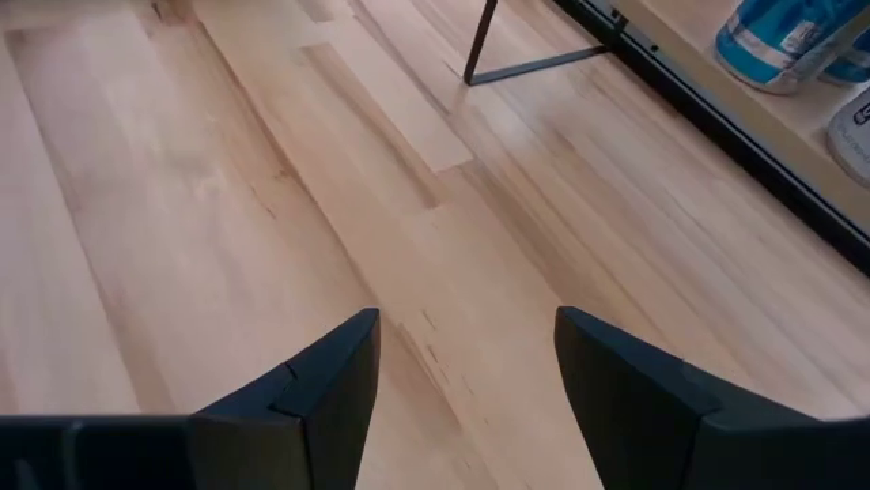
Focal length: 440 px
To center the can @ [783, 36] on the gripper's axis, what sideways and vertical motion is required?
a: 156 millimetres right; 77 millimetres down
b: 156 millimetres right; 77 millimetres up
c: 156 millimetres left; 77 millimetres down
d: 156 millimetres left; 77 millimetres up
b
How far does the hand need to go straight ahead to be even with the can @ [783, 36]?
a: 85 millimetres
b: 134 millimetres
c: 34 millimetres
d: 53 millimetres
b
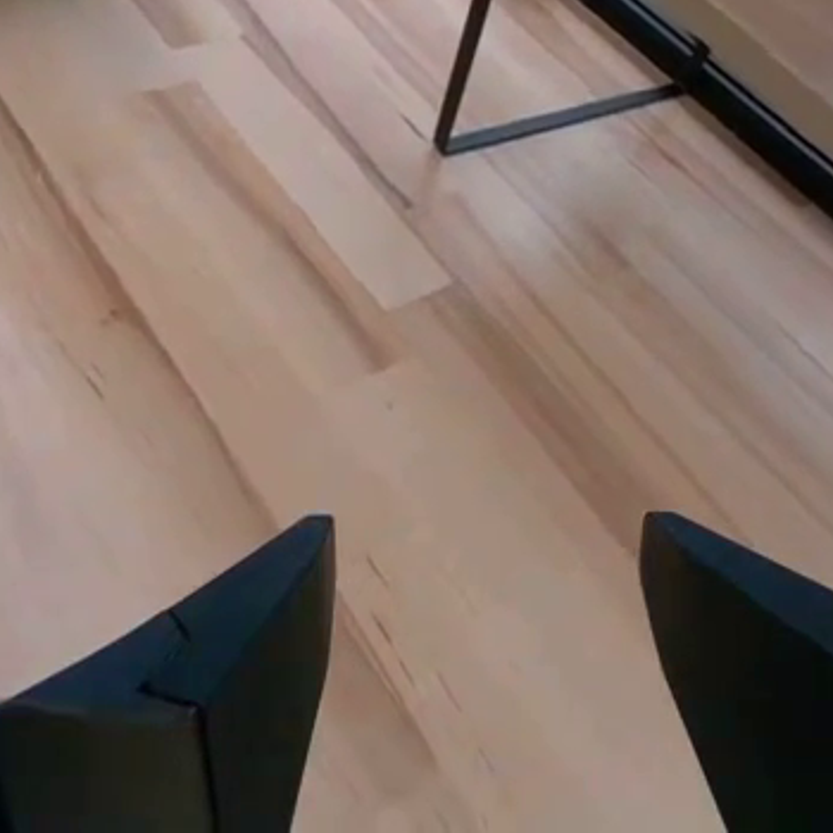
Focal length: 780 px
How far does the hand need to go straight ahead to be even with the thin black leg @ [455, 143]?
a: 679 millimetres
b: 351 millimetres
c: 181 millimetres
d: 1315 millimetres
b
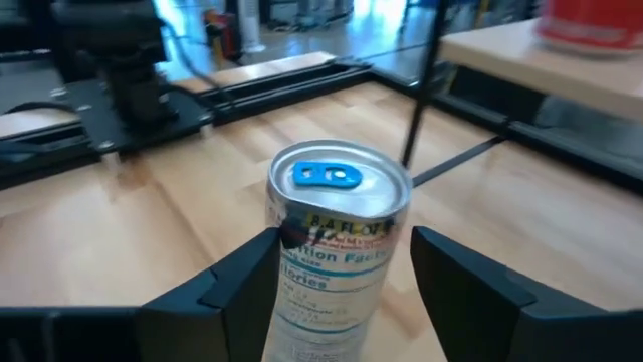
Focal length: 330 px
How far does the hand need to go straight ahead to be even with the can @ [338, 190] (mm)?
8 millimetres
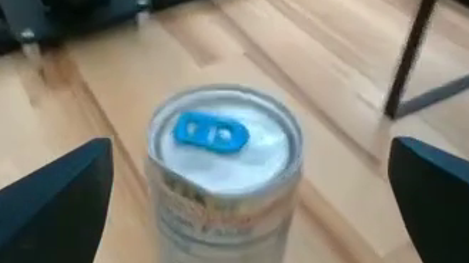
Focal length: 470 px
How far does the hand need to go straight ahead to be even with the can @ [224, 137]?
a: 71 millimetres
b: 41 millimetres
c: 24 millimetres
b
